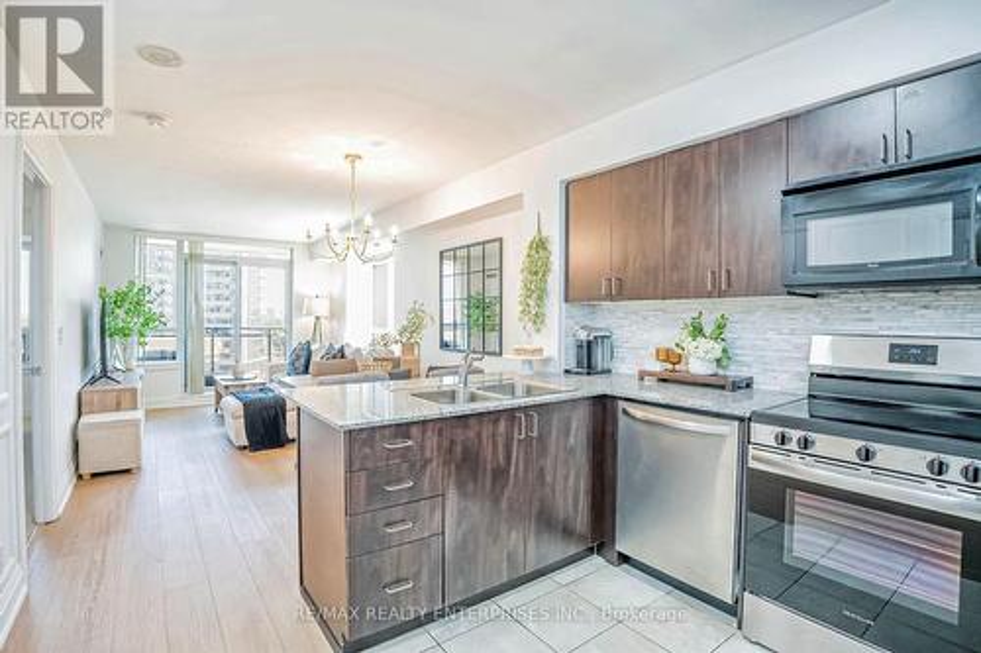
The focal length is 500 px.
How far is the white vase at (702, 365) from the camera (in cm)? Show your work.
Edges: (687, 364), (718, 368)
Real size ≈ 17.3 cm
Apparent size = √((718 − 687)² + (368 − 364)²) = 31 px
Depth = focal length × real size / apparent size = 500 × 17.3 / 31 = 279.0 cm
